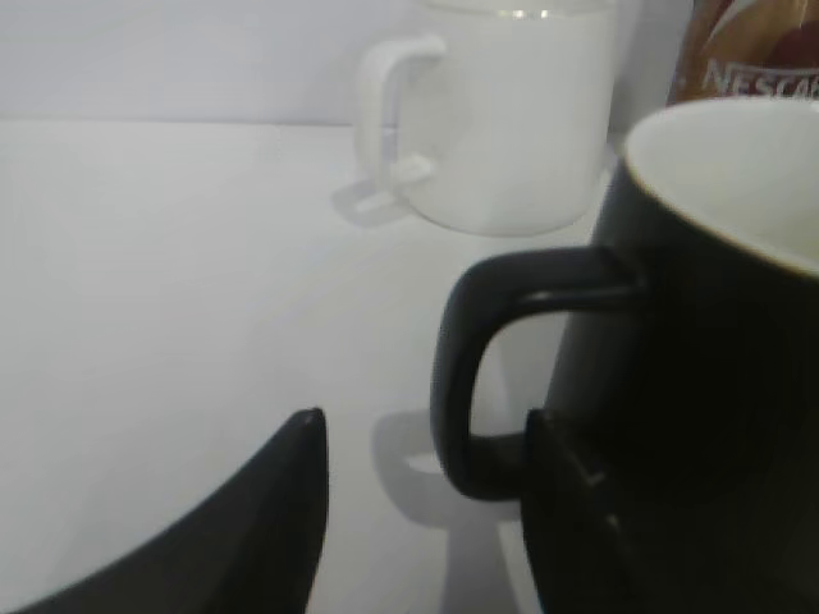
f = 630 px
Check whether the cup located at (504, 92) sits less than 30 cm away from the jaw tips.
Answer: Yep
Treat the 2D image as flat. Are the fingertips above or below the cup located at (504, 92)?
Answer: Below
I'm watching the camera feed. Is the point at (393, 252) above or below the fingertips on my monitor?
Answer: Above
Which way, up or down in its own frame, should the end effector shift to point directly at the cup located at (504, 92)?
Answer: Up
